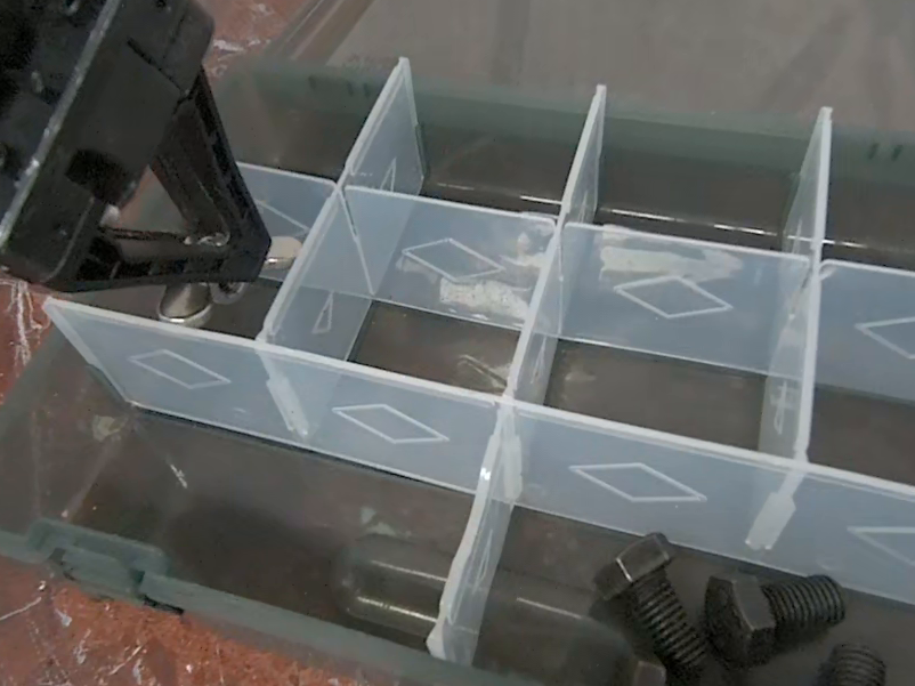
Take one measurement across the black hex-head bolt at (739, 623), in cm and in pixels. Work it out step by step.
True span ≈ 2.3 cm
Endpoints: (739, 574), (739, 667)
Span in the image = 667 - 574 = 93 px
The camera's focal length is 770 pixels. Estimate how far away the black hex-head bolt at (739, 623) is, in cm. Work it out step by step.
Depth = focal length × true span / span in the image = 770 × 2.3 / 93 = 19.0 cm
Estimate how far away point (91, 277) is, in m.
0.182
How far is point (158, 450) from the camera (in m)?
0.270
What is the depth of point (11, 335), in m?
0.311
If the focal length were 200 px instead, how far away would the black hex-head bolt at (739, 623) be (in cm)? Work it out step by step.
Depth = focal length × true span / span in the image = 200 × 2.3 / 93 = 4.9 cm
